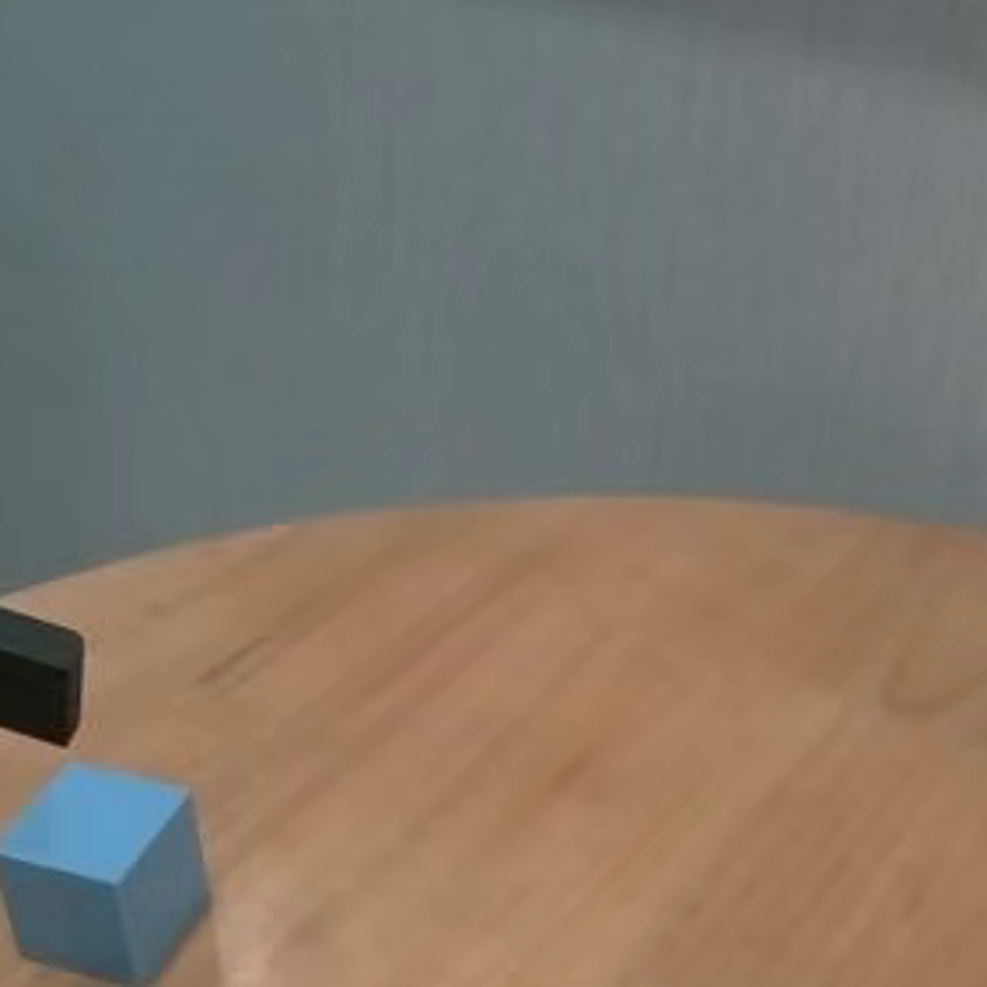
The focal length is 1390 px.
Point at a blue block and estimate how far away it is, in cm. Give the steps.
Location: (96, 866)
Opposite edges: (78, 972), (124, 774)
Apparent size = √((124 − 78)² + (972 − 774)²) = 203 px
Physical size ≈ 4.2 cm
Distance = focal length × physical size ÷ apparent size = 1390 × 4.2 ÷ 203 = 28.8 cm
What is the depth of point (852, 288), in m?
0.473
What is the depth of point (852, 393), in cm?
49.0
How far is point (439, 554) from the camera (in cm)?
42.5
